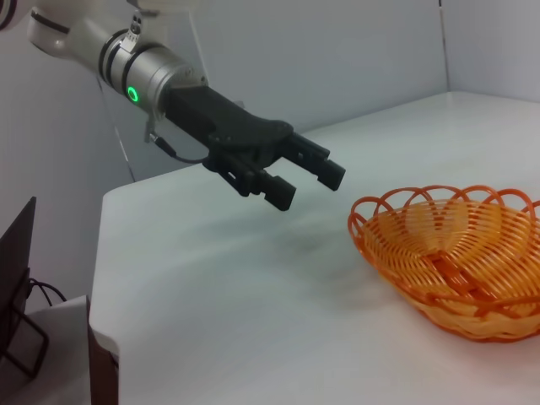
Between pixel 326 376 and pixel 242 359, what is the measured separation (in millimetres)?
59

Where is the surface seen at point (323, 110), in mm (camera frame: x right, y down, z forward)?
(80, -155, 853)

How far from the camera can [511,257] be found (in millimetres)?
334

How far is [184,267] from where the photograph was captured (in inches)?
18.47

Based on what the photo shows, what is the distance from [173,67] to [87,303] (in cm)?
62.1

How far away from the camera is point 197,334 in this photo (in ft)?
1.190

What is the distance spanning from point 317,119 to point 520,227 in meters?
0.544

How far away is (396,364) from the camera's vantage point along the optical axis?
0.953 ft

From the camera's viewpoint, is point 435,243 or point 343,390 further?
point 435,243

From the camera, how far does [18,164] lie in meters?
1.080

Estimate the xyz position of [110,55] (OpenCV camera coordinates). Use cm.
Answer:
(-13.6, -12.2, 42.4)

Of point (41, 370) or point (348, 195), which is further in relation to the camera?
point (41, 370)

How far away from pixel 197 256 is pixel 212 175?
0.264 meters

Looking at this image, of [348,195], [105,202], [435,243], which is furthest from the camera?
[105,202]

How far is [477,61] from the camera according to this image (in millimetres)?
799

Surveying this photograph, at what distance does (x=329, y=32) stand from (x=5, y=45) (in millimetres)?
640

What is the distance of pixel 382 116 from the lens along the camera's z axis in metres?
0.831

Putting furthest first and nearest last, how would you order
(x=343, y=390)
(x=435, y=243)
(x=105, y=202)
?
(x=105, y=202) → (x=435, y=243) → (x=343, y=390)

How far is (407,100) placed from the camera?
0.882 metres

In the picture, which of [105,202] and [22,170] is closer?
[105,202]

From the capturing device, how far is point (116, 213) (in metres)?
0.664

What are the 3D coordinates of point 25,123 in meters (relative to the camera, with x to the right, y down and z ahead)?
(-0.511, -0.164, 1.056)

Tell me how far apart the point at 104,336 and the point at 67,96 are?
0.795 m
